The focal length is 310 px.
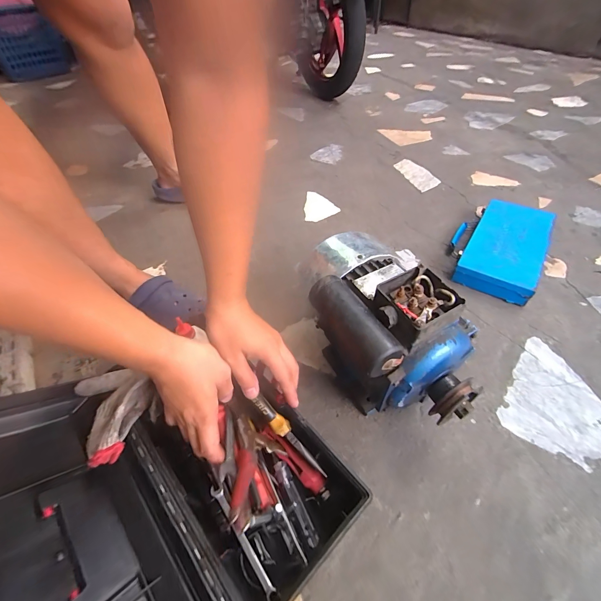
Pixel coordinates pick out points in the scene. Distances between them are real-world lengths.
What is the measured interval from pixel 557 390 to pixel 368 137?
3.690ft

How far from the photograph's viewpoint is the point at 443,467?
43.8 centimetres

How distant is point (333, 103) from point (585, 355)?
141.8cm

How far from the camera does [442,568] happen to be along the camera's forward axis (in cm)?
37.3

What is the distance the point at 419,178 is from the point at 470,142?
15.43 inches

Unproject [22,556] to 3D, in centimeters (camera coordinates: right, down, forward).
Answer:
(-26.6, 24.5, 30.7)

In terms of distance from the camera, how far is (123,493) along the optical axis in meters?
0.37

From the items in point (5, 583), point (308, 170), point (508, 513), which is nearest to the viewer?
point (5, 583)

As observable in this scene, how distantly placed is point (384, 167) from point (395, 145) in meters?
0.17

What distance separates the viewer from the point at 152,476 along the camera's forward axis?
0.37 metres

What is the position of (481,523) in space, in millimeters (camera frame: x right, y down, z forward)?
(236, 290, 396)

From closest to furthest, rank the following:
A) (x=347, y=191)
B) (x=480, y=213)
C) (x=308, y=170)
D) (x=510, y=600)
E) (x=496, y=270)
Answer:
1. (x=510, y=600)
2. (x=496, y=270)
3. (x=480, y=213)
4. (x=347, y=191)
5. (x=308, y=170)

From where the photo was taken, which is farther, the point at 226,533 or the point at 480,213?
the point at 480,213

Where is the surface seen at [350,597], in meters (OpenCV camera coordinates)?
(0.060, 0.347, 0.362)

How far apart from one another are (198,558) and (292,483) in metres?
0.12

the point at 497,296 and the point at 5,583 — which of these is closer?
the point at 5,583

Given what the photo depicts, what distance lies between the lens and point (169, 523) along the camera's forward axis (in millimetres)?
343

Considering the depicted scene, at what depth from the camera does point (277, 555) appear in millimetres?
377

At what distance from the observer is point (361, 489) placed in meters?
0.35

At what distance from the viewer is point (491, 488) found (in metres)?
0.42

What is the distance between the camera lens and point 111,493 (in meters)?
0.37

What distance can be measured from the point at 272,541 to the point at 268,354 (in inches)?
9.06

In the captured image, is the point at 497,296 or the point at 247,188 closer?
the point at 247,188
